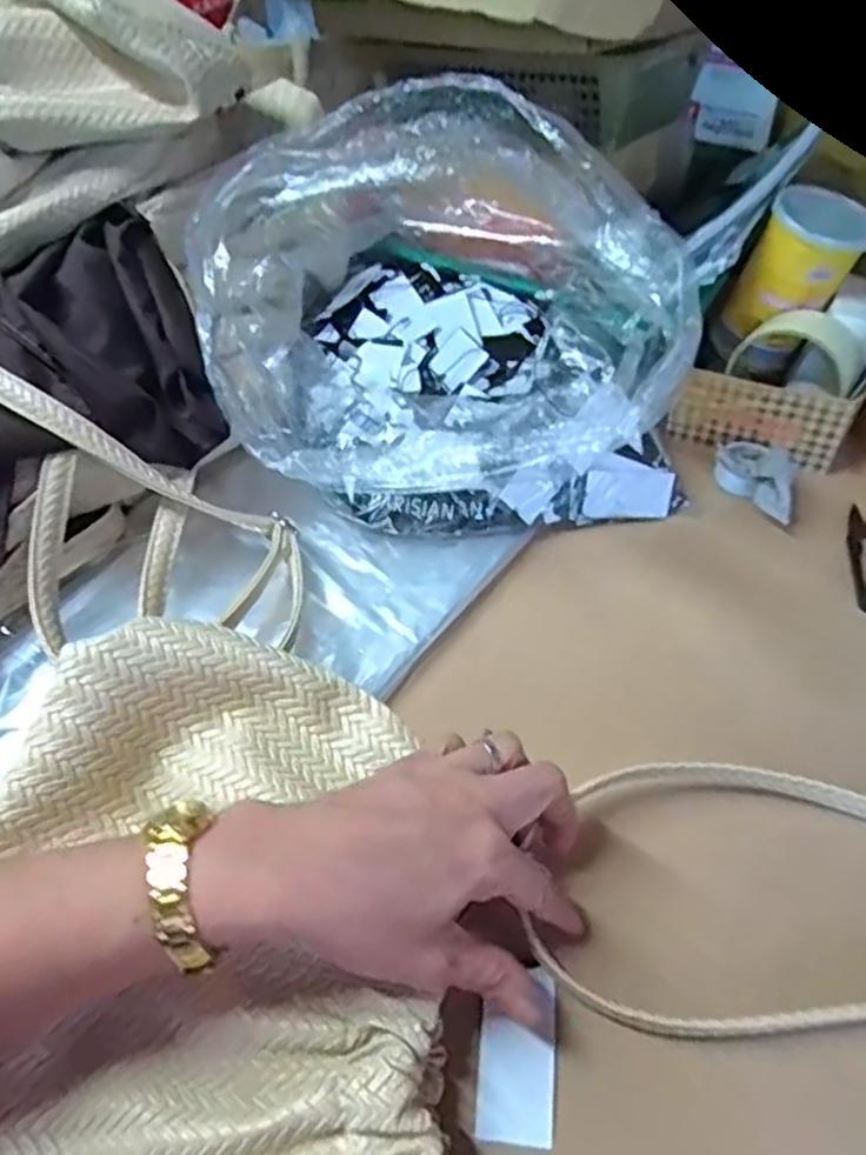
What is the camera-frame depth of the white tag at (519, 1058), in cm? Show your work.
Opposite edges: (535, 968), (527, 1149)
Actual size parallel to the image plane ≈ 7.8 cm
Apparent size = √((535 - 527)² + (1149 - 968)²) = 181 px
Focal length ≈ 740 px
Distance from the camera = focal length · actual size / apparent size = 740 · 7.8 / 181 = 31.9 cm
